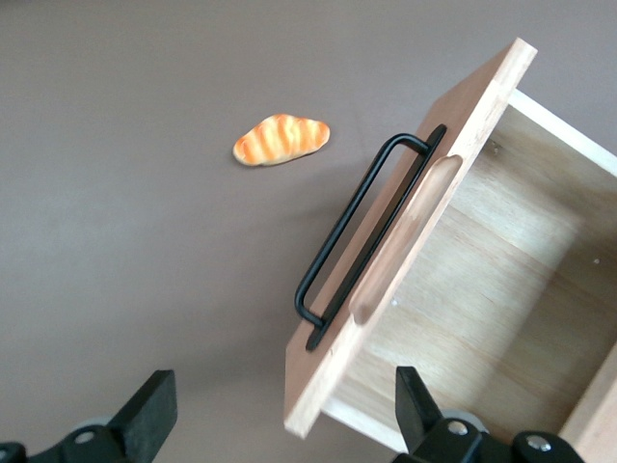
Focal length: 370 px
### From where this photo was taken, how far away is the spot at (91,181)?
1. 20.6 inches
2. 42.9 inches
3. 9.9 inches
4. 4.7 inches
1. 20.6 inches

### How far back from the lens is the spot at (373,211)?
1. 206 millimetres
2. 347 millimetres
2. 347 millimetres

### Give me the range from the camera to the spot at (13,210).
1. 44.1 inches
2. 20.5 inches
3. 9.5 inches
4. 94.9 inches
2. 20.5 inches

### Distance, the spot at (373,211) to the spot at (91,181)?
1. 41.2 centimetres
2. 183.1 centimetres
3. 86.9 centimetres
1. 41.2 centimetres

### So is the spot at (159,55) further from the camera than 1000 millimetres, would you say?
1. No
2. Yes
1. No

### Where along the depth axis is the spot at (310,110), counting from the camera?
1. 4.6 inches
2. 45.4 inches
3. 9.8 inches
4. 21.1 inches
4. 21.1 inches

